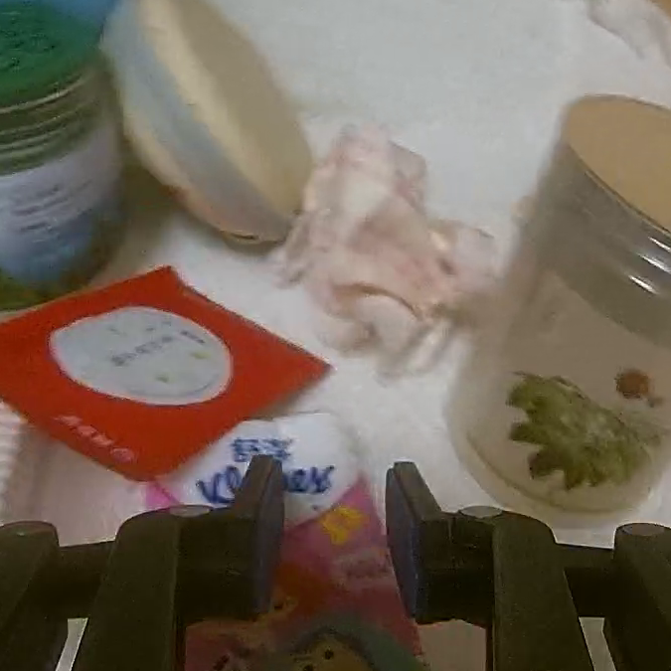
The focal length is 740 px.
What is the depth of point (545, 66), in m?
0.37
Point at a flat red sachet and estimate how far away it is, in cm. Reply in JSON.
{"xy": [132, 371], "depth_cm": 18.2}
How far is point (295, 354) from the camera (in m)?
0.22
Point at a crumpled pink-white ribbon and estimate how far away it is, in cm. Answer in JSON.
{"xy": [381, 251], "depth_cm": 21.5}
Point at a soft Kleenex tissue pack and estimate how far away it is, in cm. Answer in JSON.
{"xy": [321, 560], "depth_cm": 15.1}
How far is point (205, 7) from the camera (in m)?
0.24
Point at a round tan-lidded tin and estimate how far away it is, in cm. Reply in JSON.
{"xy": [212, 112], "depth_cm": 21.6}
